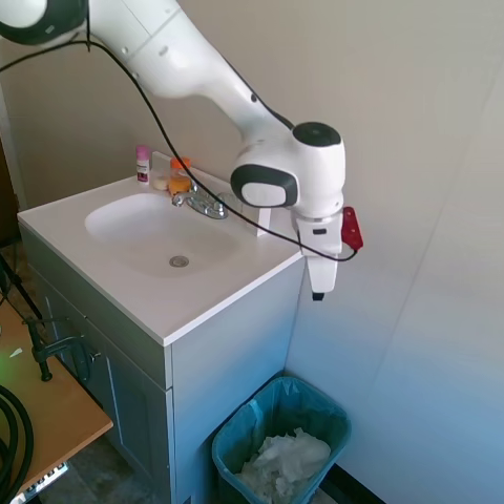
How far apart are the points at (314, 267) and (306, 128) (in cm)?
21.2
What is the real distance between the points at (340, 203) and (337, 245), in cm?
6.8
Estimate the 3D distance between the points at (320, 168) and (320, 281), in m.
0.186
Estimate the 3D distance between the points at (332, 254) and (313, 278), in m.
0.050
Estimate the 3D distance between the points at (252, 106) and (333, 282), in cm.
31.3
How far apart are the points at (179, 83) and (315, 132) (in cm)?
19.7
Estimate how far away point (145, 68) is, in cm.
52.3
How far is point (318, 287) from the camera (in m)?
0.673
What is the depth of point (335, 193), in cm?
62.5
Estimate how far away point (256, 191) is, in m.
0.622
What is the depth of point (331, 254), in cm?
64.5
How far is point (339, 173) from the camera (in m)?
0.600
